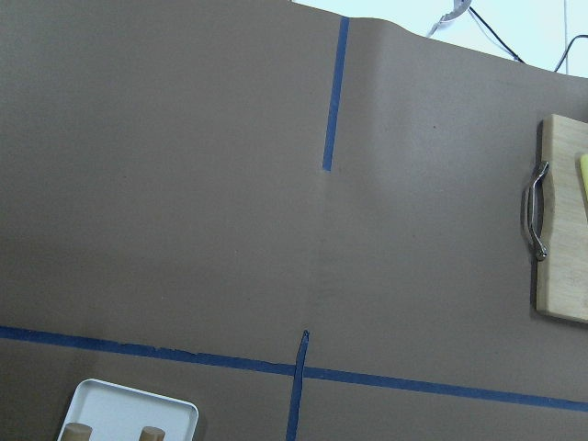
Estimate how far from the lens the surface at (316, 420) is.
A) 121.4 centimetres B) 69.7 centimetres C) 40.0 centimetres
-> C) 40.0 centimetres
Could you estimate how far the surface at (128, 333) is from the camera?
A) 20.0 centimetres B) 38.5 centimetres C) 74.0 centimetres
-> B) 38.5 centimetres
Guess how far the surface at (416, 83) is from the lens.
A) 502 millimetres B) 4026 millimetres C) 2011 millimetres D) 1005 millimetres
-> A) 502 millimetres
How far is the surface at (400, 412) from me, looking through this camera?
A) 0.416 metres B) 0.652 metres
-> A) 0.416 metres
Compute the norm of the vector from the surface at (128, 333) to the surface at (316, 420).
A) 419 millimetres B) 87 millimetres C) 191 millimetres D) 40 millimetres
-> C) 191 millimetres
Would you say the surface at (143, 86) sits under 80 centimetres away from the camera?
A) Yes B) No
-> A) Yes
